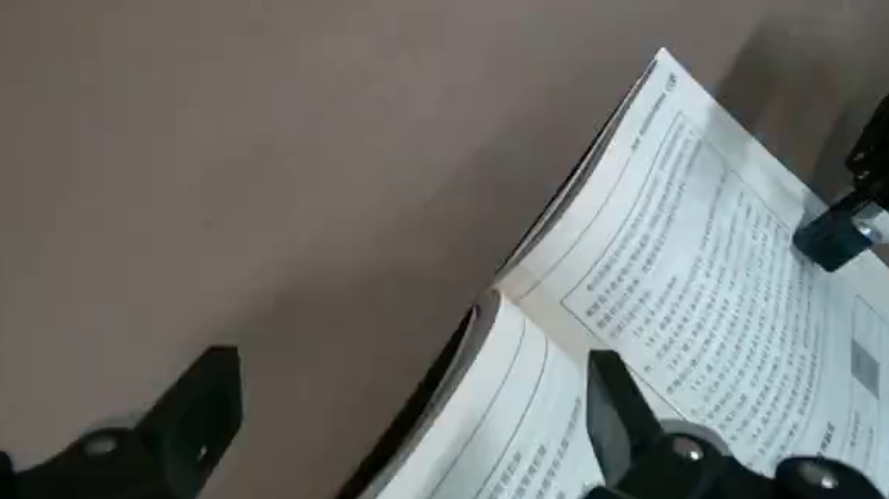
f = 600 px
1. What's the camera's distance to the book (centimetres)? Format: JSON
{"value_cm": 25.8}
2. Is the book positioned to the left or right of the gripper in this frame? Format: JSON
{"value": "right"}
